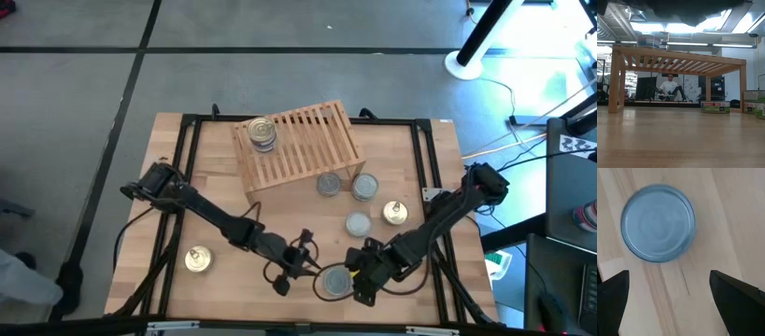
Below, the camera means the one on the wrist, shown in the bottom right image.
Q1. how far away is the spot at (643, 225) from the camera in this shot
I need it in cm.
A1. 17.5 cm

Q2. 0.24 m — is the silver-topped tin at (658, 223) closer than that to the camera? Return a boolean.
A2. true

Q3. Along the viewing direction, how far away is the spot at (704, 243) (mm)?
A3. 202 mm

